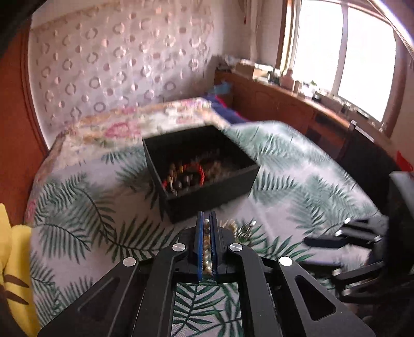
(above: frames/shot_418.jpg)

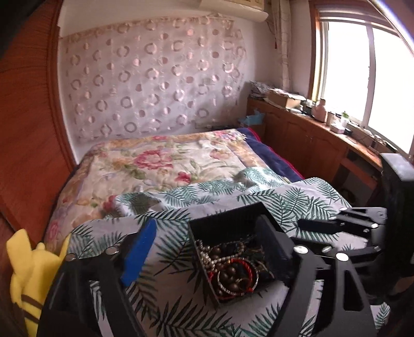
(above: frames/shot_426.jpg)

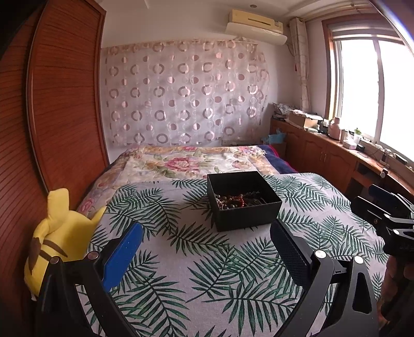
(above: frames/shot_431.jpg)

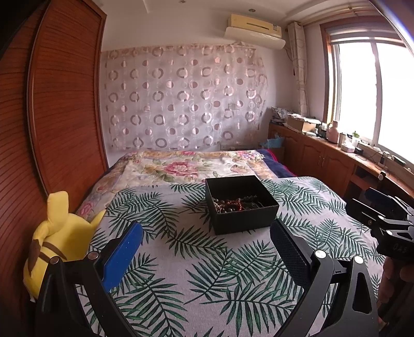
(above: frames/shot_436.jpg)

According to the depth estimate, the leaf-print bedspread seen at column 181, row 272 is 217 millimetres from the camera.
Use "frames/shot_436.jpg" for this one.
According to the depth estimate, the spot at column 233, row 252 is 253 millimetres from the camera.
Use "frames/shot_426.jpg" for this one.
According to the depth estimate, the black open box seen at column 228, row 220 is 239 millimetres from the camera.
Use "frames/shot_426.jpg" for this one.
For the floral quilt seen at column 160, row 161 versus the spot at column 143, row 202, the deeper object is the floral quilt seen at column 160, row 161.
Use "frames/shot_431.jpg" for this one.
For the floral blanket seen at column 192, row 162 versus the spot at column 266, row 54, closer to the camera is the floral blanket seen at column 192, row 162.
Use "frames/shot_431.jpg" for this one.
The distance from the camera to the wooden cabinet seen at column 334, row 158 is 1120 millimetres.
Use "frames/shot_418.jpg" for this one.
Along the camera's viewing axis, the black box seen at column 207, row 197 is 184 millimetres out.
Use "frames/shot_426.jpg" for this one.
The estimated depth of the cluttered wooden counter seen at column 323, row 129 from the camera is 1051 millimetres.
